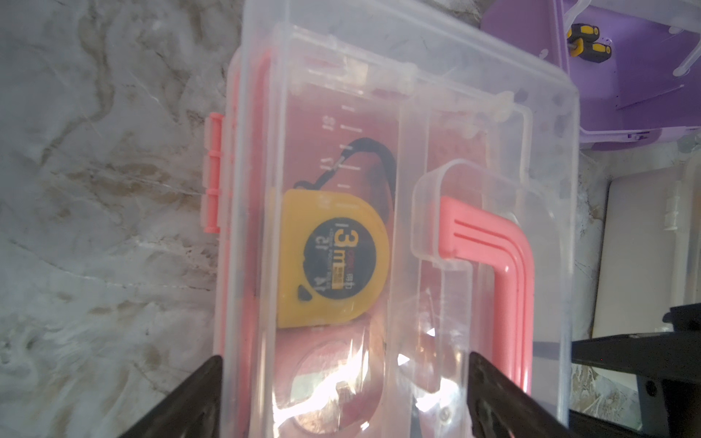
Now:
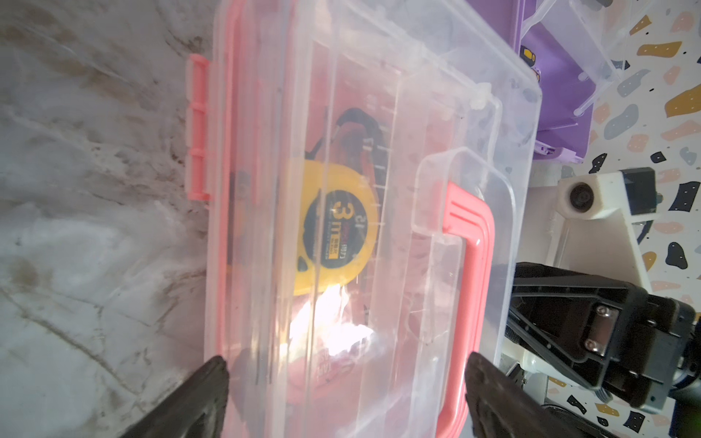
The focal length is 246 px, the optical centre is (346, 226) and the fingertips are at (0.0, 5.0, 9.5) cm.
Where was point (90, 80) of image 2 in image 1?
[181, 203]
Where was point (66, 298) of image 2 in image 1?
[179, 371]
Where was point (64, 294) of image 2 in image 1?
[177, 368]
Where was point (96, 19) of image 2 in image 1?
[181, 158]
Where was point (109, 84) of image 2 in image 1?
[193, 201]
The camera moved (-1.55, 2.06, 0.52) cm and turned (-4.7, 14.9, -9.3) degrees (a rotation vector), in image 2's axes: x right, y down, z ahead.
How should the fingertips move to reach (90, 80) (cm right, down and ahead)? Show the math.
Match in image 1: (181, 203)
Lens distortion: small, but non-square pixels can throw off triangulation
Depth ≈ 12.1 cm
Right of the camera ≈ -12.6 cm
Down from the camera ≈ -6.8 cm
Offset = (right, down, depth) - fingertips = (-12.6, -6.8, 12.1) - (0.0, 5.0, 9.5) = (-12.6, -11.8, 2.6) cm
Is that point where the fingertips would close? no
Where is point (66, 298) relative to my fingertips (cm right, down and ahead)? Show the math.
Match in image 1: (179, 371)
Lens distortion: small, but non-square pixels can throw off triangulation
Depth ≈ 12.6 cm
Right of the camera ≈ -14.4 cm
Down from the camera ≈ 3.4 cm
Offset = (right, down, depth) - fingertips = (-14.4, 3.4, 12.6) - (0.0, 5.0, 9.5) = (-14.4, -1.6, 3.1) cm
Is that point where the fingertips would close? no
